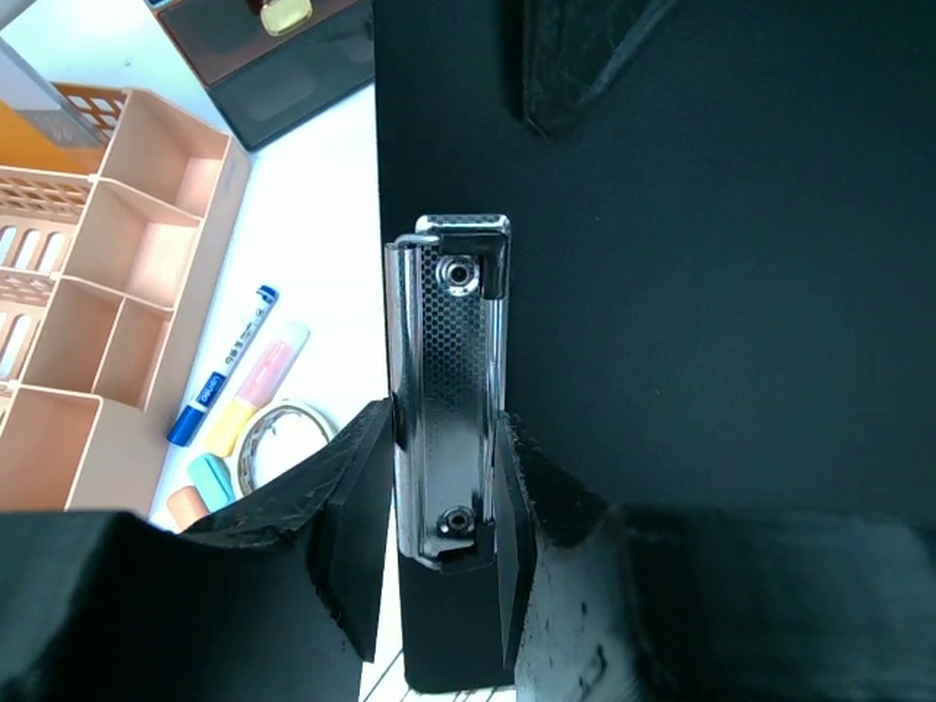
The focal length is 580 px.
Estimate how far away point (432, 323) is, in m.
0.135
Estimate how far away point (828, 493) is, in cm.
17.0
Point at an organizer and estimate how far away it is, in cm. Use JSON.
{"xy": [111, 255], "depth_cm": 44.0}
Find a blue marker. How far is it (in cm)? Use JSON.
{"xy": [190, 420], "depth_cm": 44.1}
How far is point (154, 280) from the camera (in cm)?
46.6
